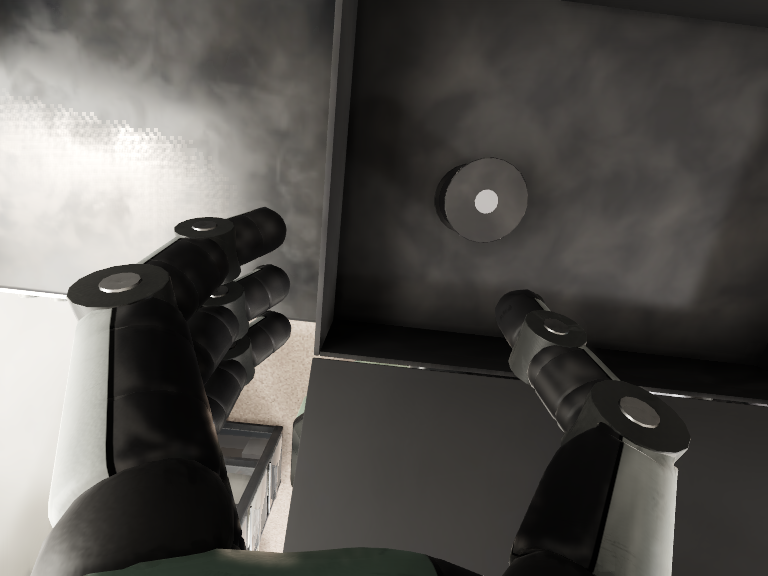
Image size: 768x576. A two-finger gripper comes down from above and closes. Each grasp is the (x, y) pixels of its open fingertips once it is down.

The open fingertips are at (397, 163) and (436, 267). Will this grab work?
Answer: No

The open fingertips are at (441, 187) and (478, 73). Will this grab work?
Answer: No

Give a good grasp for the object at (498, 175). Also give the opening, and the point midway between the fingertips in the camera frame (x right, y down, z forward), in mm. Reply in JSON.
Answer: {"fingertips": [[466, 251], [484, 144]], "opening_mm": 74, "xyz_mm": [65, -62, 239]}

